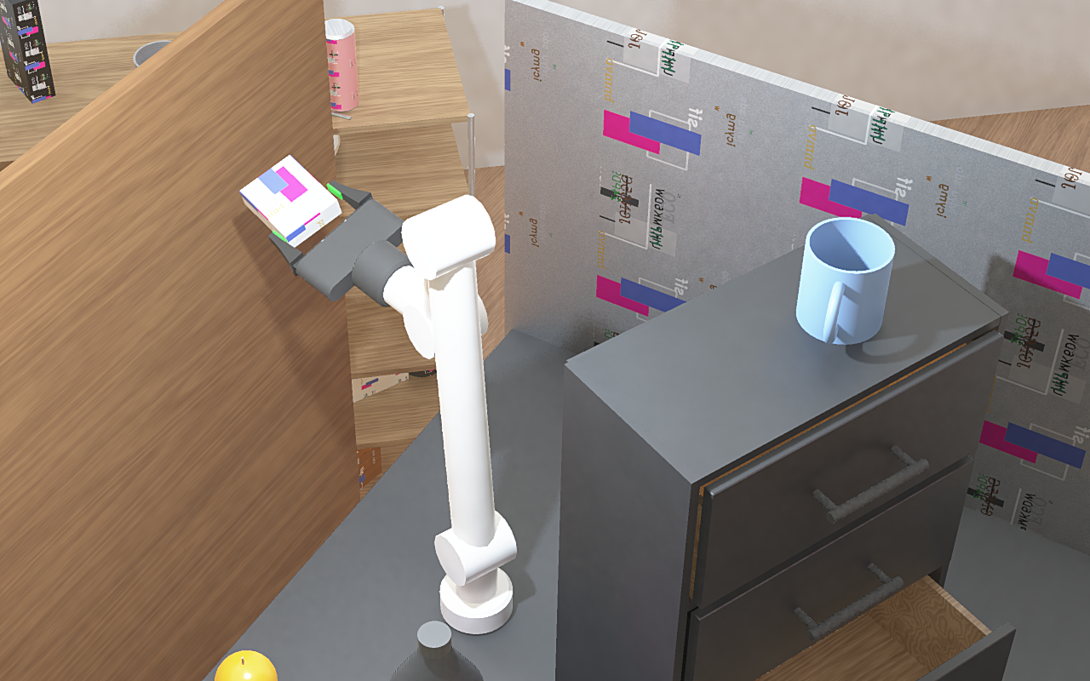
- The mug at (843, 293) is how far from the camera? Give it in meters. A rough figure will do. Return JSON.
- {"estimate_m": 1.6}
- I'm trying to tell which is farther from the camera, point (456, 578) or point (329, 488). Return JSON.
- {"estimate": "point (329, 488)"}
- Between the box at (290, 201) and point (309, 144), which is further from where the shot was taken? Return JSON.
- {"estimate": "point (309, 144)"}
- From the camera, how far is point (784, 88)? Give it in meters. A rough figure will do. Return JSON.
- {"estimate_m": 2.0}
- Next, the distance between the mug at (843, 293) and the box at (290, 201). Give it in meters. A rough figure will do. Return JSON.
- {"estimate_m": 0.7}
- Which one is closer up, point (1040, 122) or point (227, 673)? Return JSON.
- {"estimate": "point (227, 673)"}
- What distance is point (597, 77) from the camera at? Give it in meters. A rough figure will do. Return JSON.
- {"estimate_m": 2.1}
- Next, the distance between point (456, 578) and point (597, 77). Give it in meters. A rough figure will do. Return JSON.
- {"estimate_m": 0.6}
